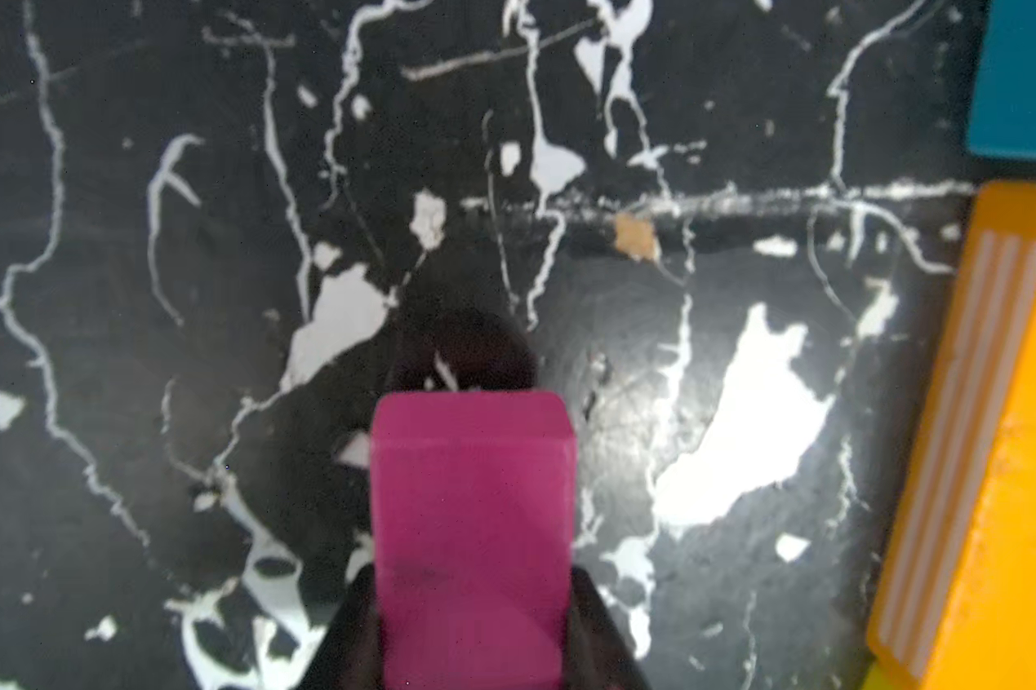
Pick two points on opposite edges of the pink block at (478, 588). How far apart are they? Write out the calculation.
True span ~ 2.8 cm
Endpoints: (376, 590), (569, 588)
Span in the image = sqrt((569 - 376)**2 + (590 - 588)**2) = 193 px
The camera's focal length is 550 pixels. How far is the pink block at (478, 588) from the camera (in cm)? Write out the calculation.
Distance = focal length * true span / span in the image = 550 * 2.8 / 193 = 8.0 cm
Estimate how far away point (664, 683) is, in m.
0.110
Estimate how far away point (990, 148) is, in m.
0.083
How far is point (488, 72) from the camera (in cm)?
8.0
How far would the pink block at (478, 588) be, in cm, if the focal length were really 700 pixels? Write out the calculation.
Distance = focal length * true span / span in the image = 700 * 2.8 / 193 = 10.2 cm
